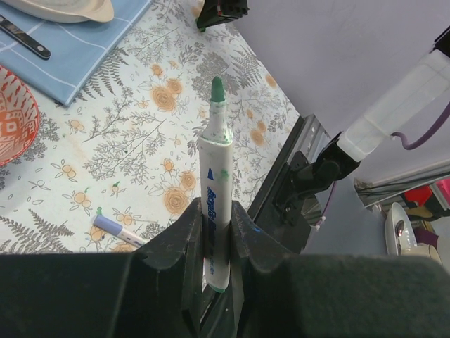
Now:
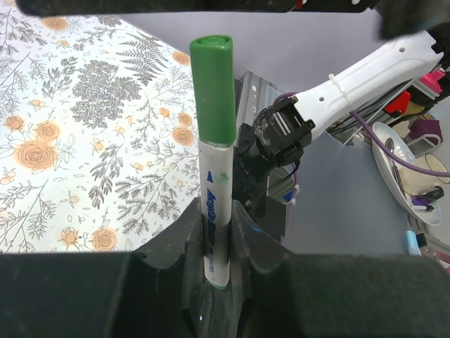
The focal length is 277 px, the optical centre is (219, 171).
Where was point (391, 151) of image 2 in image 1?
[400, 231]
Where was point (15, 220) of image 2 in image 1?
[140, 135]
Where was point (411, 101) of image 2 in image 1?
[426, 202]
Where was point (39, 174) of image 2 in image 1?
[162, 112]
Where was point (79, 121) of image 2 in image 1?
[195, 90]
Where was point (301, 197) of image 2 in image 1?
[324, 230]
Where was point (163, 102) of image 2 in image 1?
[250, 106]
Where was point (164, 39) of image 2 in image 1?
[263, 61]
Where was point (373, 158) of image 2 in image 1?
[384, 232]
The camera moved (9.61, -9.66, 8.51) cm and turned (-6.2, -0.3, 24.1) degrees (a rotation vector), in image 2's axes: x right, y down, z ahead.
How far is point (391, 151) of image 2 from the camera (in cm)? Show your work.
Match in image 1: (400, 231)
Lens distortion: small
Without the rotation = (400, 231) rotated by (6.2, 0.3, -24.1) degrees = (404, 122)
Parallax in y = 122 − 151 = -29 px
Pixels from centre = 122 − 171 = -49 px
Depth = (focal length × move down − pixels from centre × move ahead) / parallax = (277 × (-9.66) − (-49) × 8.51) / (-29) = (-2675.82 − (-416.99)) / (-29) = -2258.83 / (-29) = 77.9 cm
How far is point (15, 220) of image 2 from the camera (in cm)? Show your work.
Match in image 1: (140, 135)
Lens distortion: small
Without the rotation = (140, 135) rotated by (6.2, 0.3, -24.1) degrees = (126, 141)
Parallax in x = 126 − 15 = 111 px
Pixels from centre = 126 − 219 = -93 px
Depth = (focal length × move right − pixels from centre × move ahead) / parallax = (277 × 9.61 − (-93) × 8.51) / 111 = (2661.97 − (-791.43)) / 111 = 3453.4 / 111 = 31.1 cm
